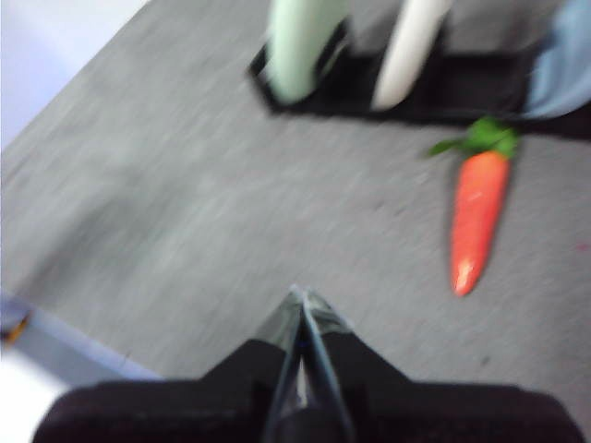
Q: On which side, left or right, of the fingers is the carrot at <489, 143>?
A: Right
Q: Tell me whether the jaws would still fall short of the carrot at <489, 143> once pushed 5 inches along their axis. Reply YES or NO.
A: YES
